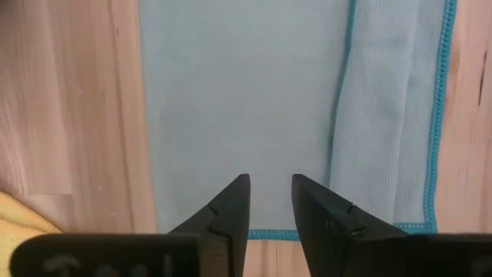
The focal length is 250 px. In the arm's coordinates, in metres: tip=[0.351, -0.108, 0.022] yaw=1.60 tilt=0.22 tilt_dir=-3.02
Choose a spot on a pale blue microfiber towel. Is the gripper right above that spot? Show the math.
Pale blue microfiber towel: pixel (296, 85)
Spot straight below the gripper: (267, 164)
Gap right in the image ≈ 0.015 m
Gap up in the image ≈ 0.045 m
Image right, in the arm's axes = (cos(yaw), sin(yaw)) = (cos(1.60), sin(1.60)) = (-0.029, 1.000)
Image up, in the arm's axes = (-sin(yaw), cos(yaw)) = (-1.000, -0.029)
Move = gap right × image right + gap up × image up = 0.015 × (-0.029, 1.000) + 0.045 × (-1.000, -0.029) = (-0.045, 0.014) m
Target = tip + move = (0.351, -0.108) + (-0.045, 0.014) = (0.306, -0.094) m
Distance to move = √((-0.045)² + 0.014²) = 0.047 m
Lined up (within 0.02 m)? 0.047 ≥ 0.02, so no
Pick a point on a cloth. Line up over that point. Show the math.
Cloth: pixel (23, 225)
Spot straight below the gripper: (267, 164)
Gap right in the image ≈ -0.144 m
Gap up in the image ≈ -0.037 m
Image right, in the arm's axes = (cos(yaw), sin(yaw)) = (cos(1.60), sin(1.60)) = (-0.029, 1.000)
Image up, in the arm's axes = (-sin(yaw), cos(yaw)) = (-1.000, -0.029)
Move = gap right × image right + gap up × image up = -0.144 × (-0.029, 1.000) + (-0.037) × (-1.000, -0.029) = (0.041, -0.143) m
Target = tip + move = (0.351, -0.108) + (0.041, -0.143) = (0.392, -0.251) m
Distance to move = √(0.041² + (-0.143)²) = 0.149 m
Already lined up (within 0.02 m)? 0.149 ≥ 0.02, so no
